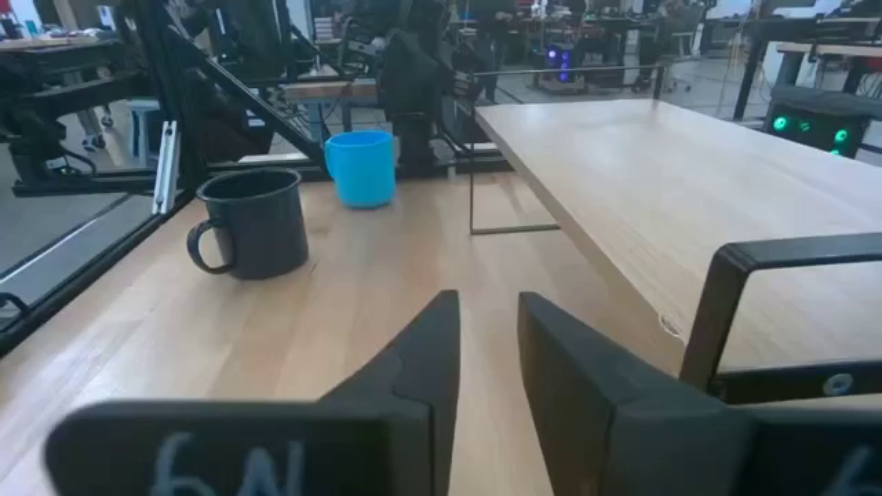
the black mug at pixel <273, 241> distance (gripper tips) (mm) ... 385
